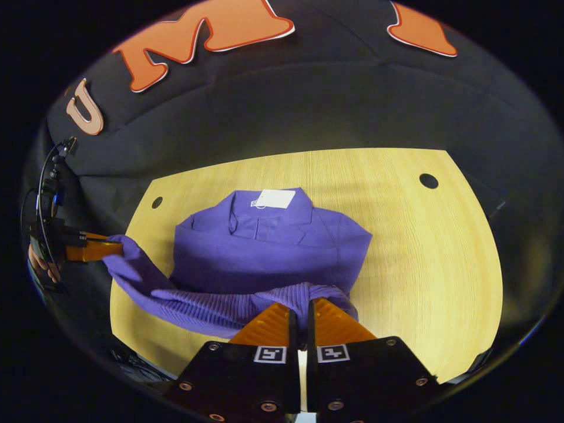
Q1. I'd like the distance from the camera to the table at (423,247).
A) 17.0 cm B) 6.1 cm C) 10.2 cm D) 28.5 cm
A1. D

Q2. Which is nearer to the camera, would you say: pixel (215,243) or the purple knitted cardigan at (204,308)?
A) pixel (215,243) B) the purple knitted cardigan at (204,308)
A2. B

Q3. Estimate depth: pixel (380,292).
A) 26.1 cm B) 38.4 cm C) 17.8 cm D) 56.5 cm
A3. A

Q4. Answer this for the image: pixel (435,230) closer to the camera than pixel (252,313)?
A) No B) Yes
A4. A

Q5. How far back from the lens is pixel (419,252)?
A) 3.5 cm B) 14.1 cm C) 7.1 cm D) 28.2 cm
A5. D

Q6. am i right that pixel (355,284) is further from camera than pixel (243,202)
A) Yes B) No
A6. B

